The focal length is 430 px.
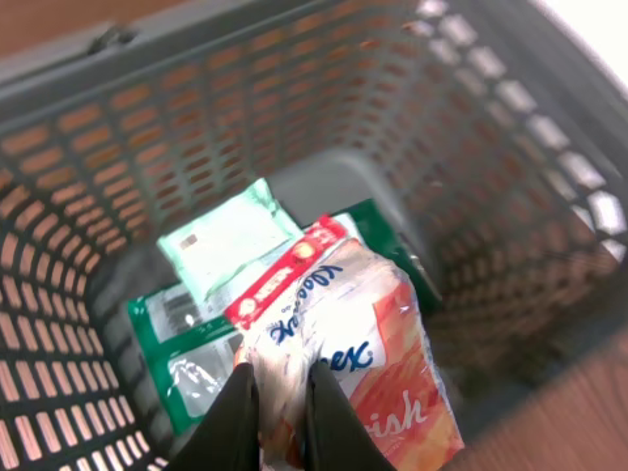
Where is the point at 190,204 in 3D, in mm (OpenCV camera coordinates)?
(-133, -33, 445)

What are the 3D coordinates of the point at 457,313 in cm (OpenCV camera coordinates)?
(13.5, 7.4, 41.7)

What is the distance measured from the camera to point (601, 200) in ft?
1.016

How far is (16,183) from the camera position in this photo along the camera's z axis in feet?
0.911

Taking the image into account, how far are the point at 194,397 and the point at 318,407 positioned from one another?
370 millimetres

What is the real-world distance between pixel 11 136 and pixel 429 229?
1.314 ft

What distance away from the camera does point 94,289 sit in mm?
421

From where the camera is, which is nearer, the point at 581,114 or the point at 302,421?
the point at 302,421

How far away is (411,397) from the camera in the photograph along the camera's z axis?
11.0 centimetres

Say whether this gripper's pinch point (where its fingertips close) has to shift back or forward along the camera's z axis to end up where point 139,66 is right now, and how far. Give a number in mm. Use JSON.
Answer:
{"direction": "forward", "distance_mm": 168}

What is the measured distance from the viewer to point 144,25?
0.253 meters

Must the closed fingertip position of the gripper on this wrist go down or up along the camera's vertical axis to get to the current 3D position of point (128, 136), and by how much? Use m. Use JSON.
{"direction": "up", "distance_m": 0.108}

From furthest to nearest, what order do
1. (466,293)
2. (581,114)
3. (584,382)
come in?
(584,382), (466,293), (581,114)

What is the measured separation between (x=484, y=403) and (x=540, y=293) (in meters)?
0.141

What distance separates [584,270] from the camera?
306 millimetres

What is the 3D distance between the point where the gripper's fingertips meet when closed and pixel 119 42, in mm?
240

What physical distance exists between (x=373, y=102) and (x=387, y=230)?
14.4cm

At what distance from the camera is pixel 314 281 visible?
10.2 centimetres

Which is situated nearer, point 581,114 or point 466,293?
point 581,114

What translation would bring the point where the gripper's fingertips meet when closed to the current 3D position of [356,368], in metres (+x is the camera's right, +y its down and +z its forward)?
(0.019, -0.003, 0.004)

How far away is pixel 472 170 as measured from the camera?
39.9 centimetres

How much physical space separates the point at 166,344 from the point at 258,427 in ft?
1.200

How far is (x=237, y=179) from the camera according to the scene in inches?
18.01

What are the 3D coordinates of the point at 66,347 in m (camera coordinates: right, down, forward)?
(-0.200, 0.090, 0.325)

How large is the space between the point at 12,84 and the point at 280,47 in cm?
18.7

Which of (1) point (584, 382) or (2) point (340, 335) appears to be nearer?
(2) point (340, 335)

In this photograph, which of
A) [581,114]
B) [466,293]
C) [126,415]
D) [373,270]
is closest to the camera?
[373,270]
